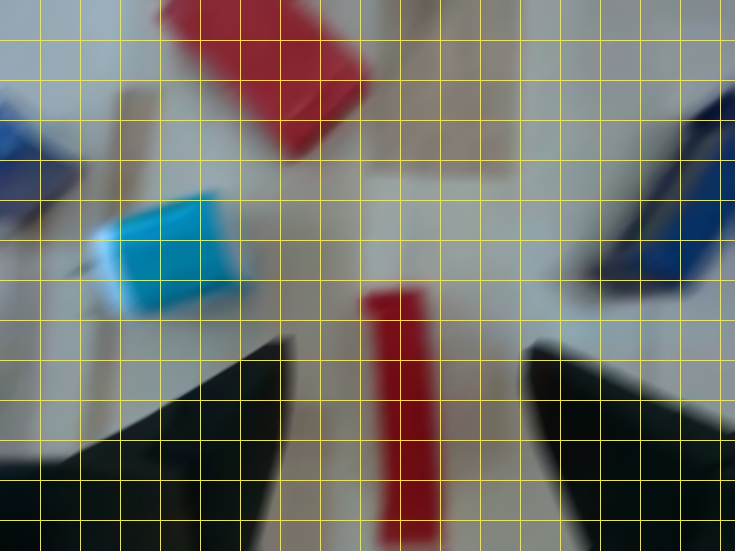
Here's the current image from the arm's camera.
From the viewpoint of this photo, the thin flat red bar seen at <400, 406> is 11.8cm away.
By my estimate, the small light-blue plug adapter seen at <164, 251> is 12.9cm from the camera.
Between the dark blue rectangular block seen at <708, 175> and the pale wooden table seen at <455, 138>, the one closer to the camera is the dark blue rectangular block.
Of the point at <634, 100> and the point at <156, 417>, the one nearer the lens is the point at <156, 417>.
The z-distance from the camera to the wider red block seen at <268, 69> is 14.6cm.
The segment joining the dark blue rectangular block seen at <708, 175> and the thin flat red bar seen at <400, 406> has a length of 9.1cm.
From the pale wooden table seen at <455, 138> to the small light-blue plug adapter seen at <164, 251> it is 9.3cm.
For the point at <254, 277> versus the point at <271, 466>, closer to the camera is the point at <271, 466>.
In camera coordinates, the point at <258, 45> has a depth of 14.6cm.
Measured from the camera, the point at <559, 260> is 15.2cm away.
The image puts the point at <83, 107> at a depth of 16.5cm.
